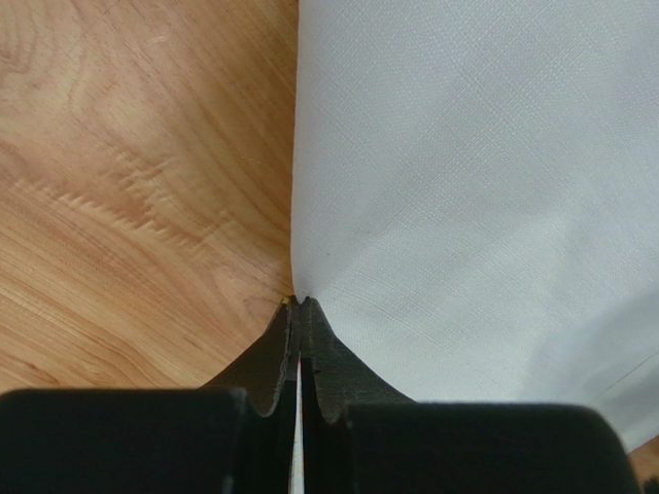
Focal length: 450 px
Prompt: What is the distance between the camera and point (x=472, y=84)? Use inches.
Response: about 5.7 inches

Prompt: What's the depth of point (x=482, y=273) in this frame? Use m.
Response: about 0.181 meters

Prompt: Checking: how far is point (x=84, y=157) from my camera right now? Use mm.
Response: about 133 millimeters

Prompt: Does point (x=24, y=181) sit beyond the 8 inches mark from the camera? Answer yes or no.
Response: no

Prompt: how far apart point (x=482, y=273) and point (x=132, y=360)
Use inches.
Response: about 5.7 inches

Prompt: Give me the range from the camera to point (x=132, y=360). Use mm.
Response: about 173 millimeters

